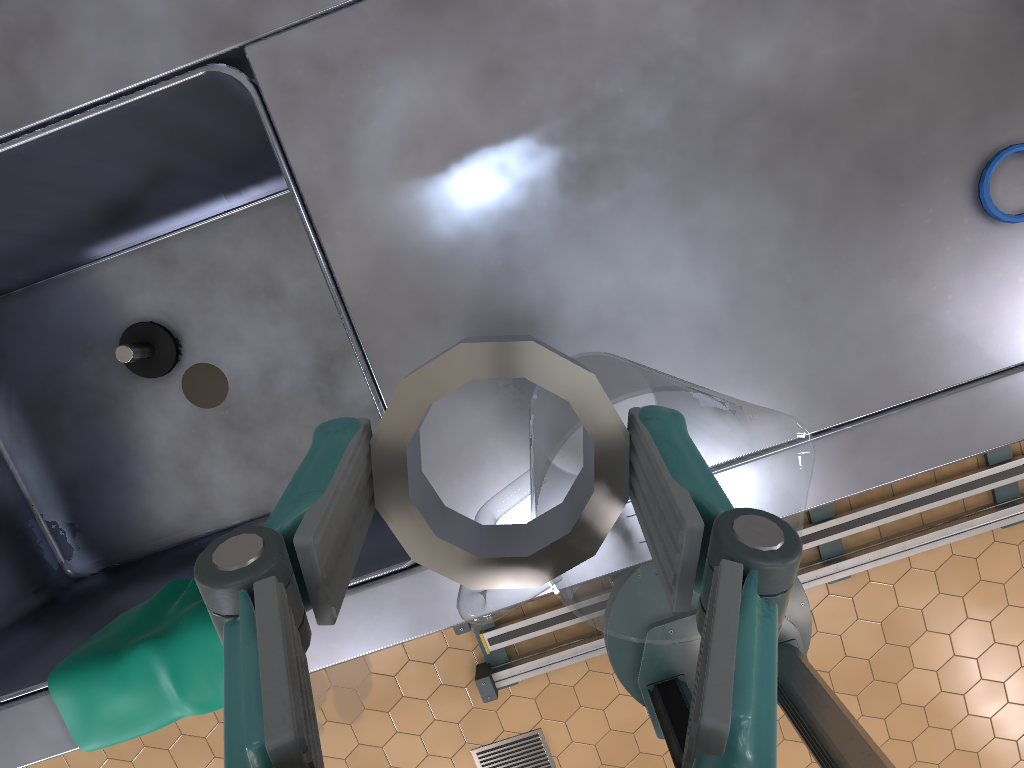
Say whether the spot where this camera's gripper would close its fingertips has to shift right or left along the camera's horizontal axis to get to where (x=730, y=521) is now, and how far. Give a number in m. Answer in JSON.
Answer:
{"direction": "right", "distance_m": 0.042}

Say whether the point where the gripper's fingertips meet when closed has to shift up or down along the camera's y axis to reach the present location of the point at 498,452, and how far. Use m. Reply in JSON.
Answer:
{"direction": "down", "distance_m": 0.030}

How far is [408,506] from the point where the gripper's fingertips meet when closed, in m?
0.025

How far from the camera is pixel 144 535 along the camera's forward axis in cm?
72.4

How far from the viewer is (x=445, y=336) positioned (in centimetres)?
39.3

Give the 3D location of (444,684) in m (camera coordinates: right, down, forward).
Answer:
(-0.177, 0.790, 1.416)

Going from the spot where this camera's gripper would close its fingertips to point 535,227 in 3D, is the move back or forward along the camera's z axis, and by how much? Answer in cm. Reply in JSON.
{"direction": "forward", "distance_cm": 24.7}

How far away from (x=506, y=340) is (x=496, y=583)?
6.2 cm

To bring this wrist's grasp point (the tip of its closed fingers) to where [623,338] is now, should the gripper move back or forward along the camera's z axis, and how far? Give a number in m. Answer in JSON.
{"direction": "forward", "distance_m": 0.260}

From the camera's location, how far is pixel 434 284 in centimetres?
38.7

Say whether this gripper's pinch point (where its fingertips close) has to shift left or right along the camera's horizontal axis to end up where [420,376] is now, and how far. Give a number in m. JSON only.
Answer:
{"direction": "left", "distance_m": 0.019}

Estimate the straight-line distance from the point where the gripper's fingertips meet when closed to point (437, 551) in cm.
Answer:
2.6

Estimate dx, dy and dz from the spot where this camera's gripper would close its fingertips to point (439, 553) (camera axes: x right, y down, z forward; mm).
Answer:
(-16, 21, 3)

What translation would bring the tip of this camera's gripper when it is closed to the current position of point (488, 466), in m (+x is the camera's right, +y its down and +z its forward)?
(-0.015, 0.040, 0.275)

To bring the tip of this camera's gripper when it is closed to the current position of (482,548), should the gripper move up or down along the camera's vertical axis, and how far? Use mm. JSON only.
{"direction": "down", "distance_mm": 21}

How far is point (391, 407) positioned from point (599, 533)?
0.061m

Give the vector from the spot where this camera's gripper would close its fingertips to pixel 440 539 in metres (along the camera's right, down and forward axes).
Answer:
(-0.015, 0.017, 0.002)

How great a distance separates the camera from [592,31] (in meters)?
0.361

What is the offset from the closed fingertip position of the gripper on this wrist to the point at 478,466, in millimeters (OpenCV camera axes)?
(-23, 40, 275)

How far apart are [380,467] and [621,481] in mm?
60
